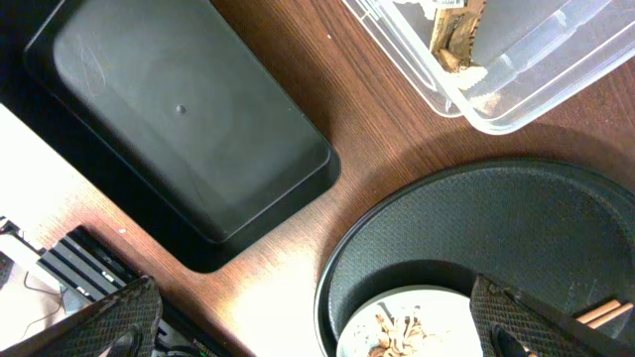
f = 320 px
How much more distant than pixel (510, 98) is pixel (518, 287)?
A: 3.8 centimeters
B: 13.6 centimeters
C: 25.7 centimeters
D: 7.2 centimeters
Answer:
B
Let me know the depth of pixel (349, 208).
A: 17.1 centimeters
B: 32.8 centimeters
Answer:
B
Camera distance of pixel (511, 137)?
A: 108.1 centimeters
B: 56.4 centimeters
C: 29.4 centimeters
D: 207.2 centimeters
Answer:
C
